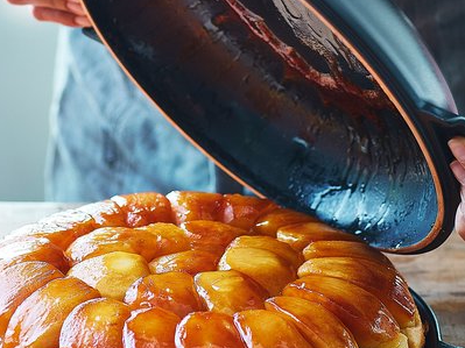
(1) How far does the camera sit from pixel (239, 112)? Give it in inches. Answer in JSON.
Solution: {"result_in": 42.1}
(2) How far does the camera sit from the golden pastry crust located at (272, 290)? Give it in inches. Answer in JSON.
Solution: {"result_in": 37.5}
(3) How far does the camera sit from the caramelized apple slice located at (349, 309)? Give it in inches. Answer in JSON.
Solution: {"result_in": 36.6}
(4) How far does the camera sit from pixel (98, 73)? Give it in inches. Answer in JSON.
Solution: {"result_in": 55.0}
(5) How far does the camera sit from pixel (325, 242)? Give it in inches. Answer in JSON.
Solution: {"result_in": 39.6}
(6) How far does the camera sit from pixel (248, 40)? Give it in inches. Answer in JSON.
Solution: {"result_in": 40.3}
